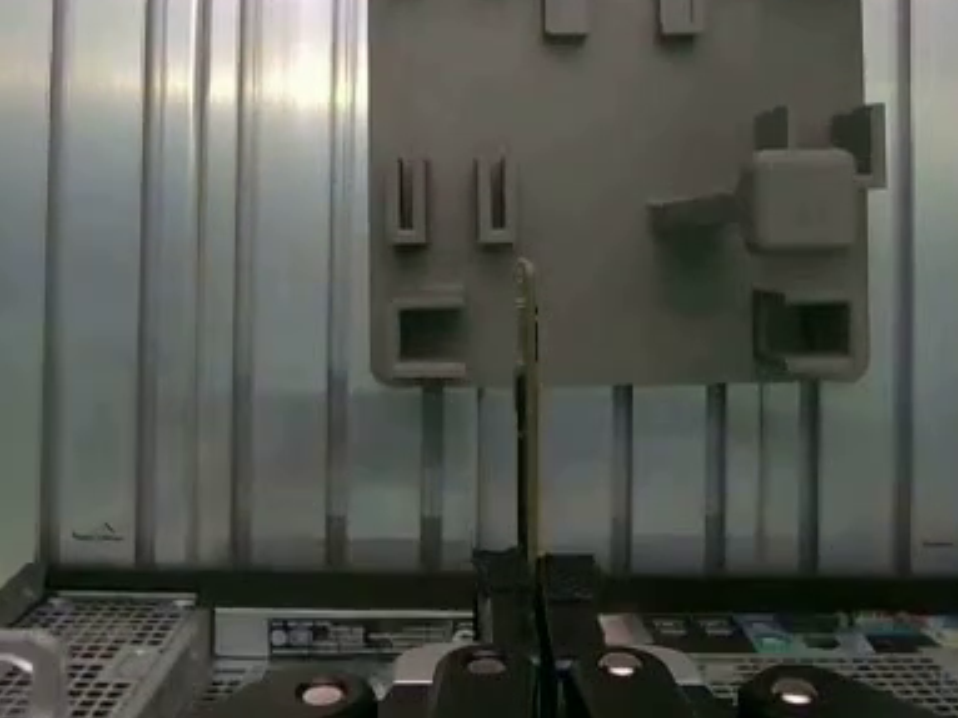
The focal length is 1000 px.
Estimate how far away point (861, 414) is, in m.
0.416
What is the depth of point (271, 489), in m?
0.412
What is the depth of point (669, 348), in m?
0.411
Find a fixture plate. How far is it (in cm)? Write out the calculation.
Location: (624, 28)
Endpoints: (371, 126), (881, 126)
Apparent size = 881 - 371 = 510 px
Physical size ~ 20.0 cm
Depth = focal length * physical size / apparent size = 1000 * 20.0 / 510 = 39.2 cm
